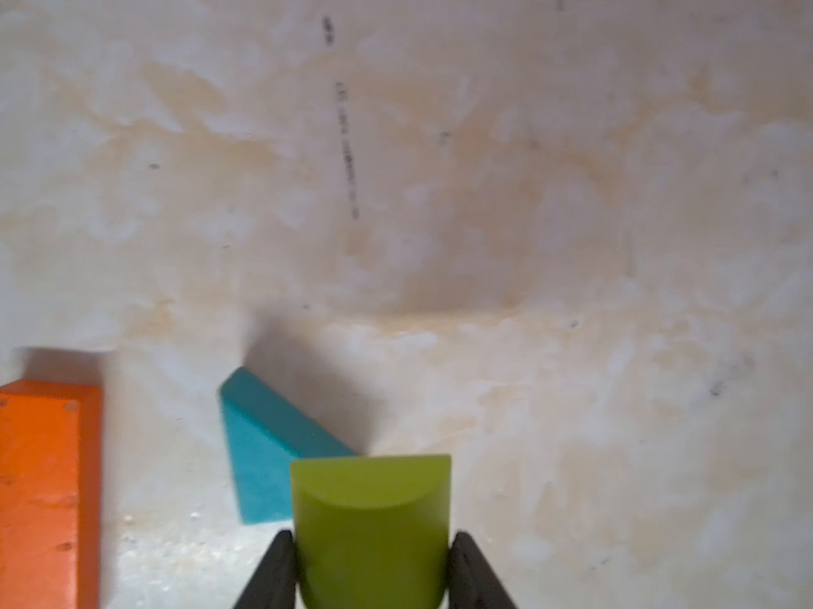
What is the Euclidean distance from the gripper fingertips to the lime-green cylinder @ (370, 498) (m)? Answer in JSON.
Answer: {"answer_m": 0.020}
